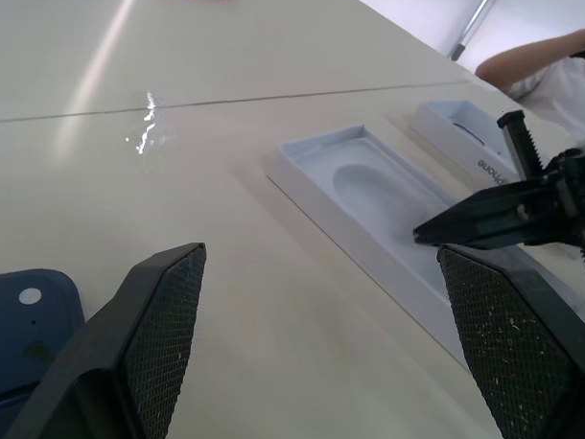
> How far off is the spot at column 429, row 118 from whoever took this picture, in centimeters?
Roughly 34.7 centimeters.
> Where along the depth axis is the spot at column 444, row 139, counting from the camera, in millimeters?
Roughly 341 millimeters.
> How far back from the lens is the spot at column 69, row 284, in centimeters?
Roughly 12.7 centimeters.
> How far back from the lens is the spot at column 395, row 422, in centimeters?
Roughly 14.2 centimeters.
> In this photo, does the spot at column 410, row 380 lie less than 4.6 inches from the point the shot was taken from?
No.
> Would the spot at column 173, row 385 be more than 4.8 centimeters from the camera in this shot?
Yes.
